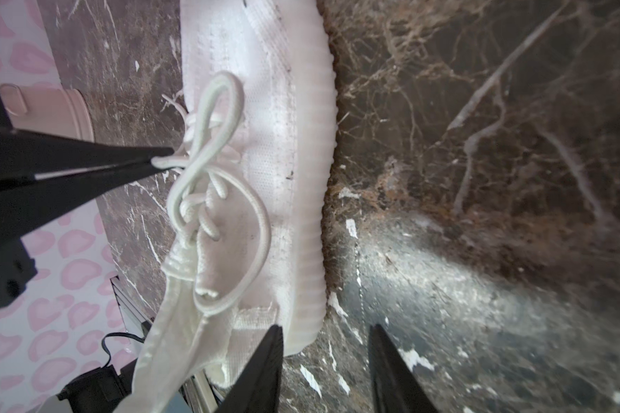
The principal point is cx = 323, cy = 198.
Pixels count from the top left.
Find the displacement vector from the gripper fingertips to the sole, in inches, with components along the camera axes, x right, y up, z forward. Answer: [-0.2, 4.3, 0.7]
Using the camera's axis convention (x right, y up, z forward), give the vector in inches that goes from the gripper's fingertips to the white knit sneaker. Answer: [-1.2, 4.8, 0.5]
